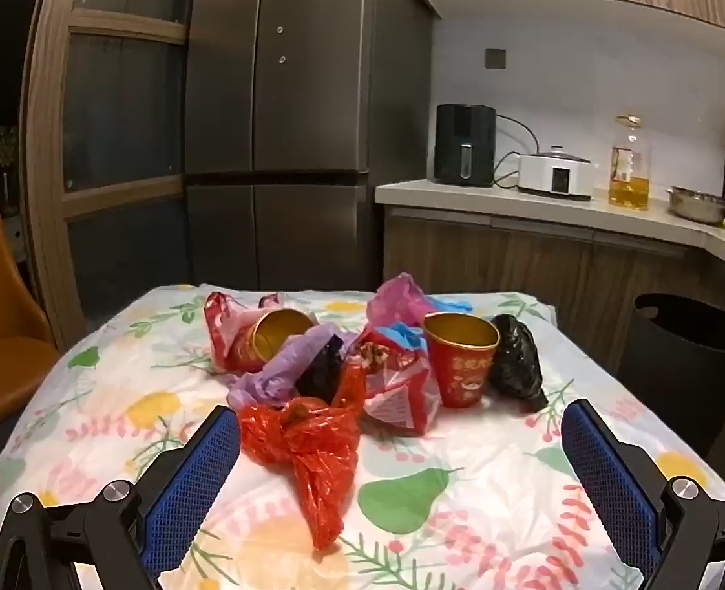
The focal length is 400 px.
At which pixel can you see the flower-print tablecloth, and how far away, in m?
(420, 541), 0.244 m

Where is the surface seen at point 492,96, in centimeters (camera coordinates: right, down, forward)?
(51.2, -81.3, 139.8)

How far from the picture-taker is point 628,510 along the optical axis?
0.201ft

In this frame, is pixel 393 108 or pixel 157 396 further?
pixel 393 108

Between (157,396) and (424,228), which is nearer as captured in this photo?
(157,396)

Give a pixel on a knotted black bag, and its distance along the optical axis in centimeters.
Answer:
[517, 363], 35.2 centimeters

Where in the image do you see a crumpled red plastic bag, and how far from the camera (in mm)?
[310, 444], 270 mm

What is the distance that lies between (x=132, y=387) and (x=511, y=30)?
5.634 ft

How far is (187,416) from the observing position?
0.351m

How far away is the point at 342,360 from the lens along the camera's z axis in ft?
1.168

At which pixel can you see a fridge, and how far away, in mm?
[291, 82], 1009 mm

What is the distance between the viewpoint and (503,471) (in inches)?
12.00

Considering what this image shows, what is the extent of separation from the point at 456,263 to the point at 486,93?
817mm

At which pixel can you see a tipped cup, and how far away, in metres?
[271,338], 0.389 metres

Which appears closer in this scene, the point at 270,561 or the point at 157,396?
the point at 270,561

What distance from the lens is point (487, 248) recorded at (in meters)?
1.073

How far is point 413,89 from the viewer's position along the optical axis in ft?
4.275

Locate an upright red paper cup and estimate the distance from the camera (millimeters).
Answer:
[462,360], 356 millimeters

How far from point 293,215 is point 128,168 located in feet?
2.151

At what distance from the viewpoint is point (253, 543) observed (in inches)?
9.04

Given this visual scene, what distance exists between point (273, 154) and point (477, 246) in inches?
26.06

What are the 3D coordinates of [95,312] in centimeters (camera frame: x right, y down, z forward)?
(-89.8, 5.5, 109.5)

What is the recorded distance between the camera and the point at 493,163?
134.1cm
